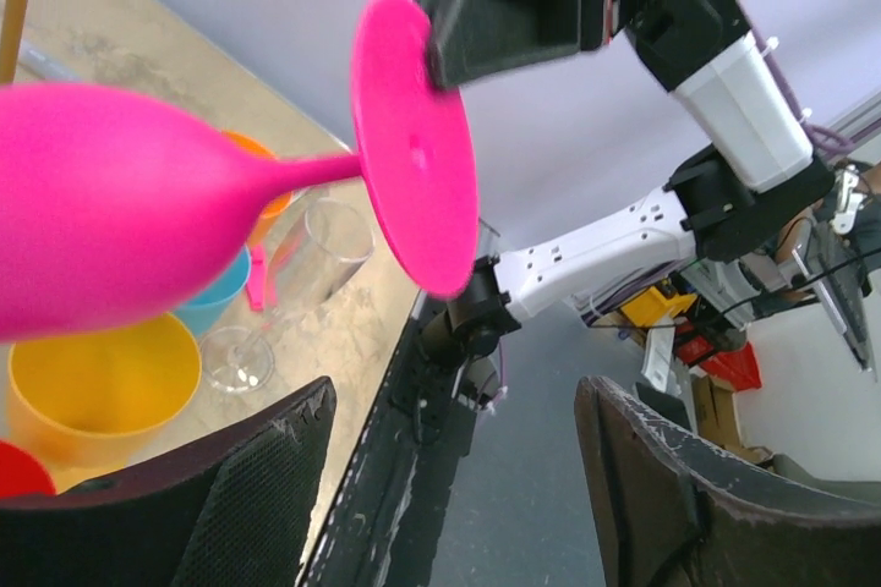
Q1. If the image is given a quarter turn clockwise, would the blue cup at <206, 314> end up below or above the red cup at <7, 473>?
A1. below

Q2. Which way does the red cup at <7, 473> slide in the picture if it's pulled away from the blue cup at <206, 314>, left or right?
A2. left

Q3. Which side of the photo, top or bottom, should a crop start from so that the blue cup at <206, 314> disappears before the red cup at <7, 473>?
A3. top

